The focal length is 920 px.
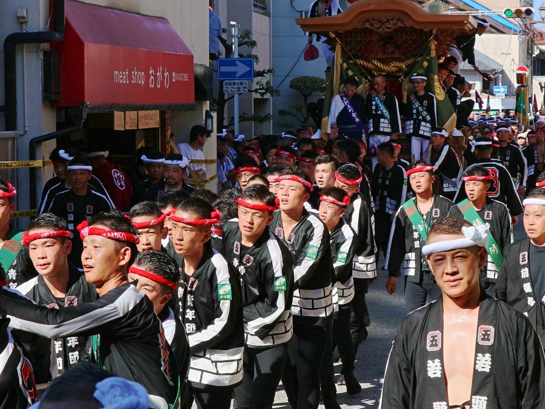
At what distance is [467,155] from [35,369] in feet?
44.8

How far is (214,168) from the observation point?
16.3 meters

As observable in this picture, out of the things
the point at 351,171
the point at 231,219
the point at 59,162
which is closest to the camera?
the point at 231,219

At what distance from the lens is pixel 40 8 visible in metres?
10.6

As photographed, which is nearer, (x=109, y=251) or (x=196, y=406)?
(x=109, y=251)

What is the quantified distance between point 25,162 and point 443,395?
7.76 meters

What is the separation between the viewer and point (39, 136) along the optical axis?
10.8 metres

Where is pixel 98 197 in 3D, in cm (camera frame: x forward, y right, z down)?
(916, -172, -7)

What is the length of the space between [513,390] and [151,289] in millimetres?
1885

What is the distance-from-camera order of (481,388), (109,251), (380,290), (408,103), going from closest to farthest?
(481,388) < (109,251) < (380,290) < (408,103)

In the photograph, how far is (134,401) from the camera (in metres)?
2.05

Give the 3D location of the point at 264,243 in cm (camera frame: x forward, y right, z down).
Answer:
(625, -5, 27)

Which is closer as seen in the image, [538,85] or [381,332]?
[381,332]

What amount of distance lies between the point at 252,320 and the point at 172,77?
8487mm

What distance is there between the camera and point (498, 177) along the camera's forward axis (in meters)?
11.1

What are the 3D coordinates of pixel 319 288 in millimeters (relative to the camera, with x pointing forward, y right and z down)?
(6961, 356, 636)

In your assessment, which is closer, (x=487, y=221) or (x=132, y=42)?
(x=487, y=221)

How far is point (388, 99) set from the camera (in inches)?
694

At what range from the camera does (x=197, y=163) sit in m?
14.8

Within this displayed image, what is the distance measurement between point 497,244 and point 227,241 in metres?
3.07

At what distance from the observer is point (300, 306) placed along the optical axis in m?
6.90

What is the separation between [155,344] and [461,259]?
1.51 metres

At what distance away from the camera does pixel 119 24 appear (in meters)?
12.6
